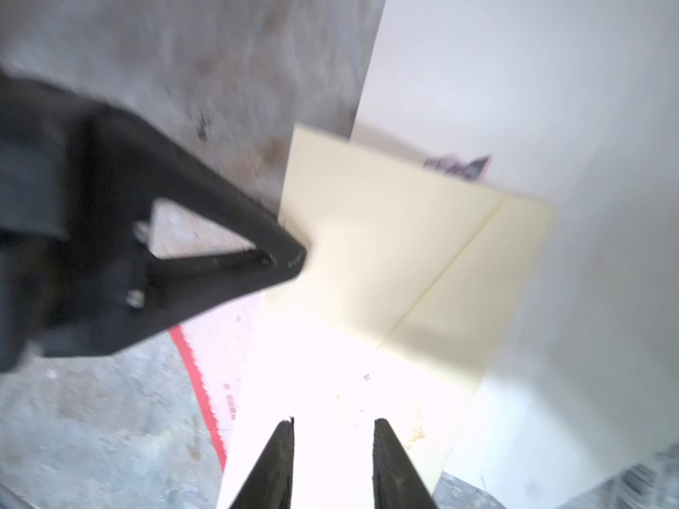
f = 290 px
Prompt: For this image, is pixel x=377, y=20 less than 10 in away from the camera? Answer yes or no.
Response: Yes

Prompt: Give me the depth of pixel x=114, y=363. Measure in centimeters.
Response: Approx. 19.0 cm

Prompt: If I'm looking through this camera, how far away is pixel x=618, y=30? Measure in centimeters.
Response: Approx. 11.5 cm

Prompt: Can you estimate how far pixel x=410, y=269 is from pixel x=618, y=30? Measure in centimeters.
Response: Approx. 11.0 cm

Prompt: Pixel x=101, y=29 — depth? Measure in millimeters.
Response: Approx. 173 mm

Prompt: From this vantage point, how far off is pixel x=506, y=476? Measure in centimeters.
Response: Approx. 13.1 cm

